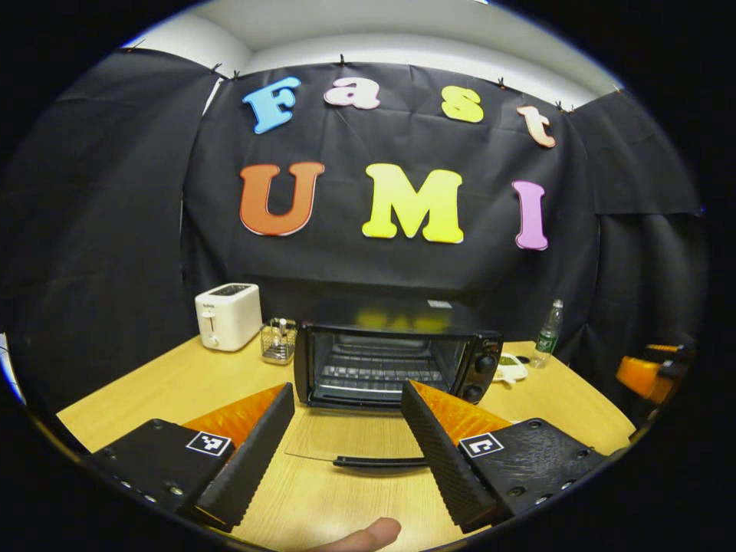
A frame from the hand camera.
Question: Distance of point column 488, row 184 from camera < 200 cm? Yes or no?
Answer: yes

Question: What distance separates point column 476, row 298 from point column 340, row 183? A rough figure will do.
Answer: about 62 cm

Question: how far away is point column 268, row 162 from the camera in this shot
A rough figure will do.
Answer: about 73 cm

